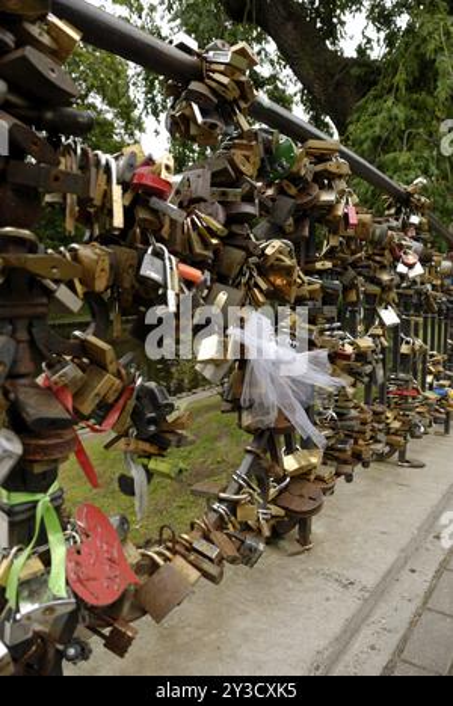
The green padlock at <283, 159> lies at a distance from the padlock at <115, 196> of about 411 mm.
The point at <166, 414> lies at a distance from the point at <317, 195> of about 499 mm.
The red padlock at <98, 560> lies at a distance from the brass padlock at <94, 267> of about 286 mm.
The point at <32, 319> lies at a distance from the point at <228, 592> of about 580 mm.
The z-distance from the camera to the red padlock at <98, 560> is 818 mm.
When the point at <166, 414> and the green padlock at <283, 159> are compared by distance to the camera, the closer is the point at <166, 414>.
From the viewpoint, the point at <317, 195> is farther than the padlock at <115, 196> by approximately 450 mm.
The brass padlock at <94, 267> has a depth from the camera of 771 mm.
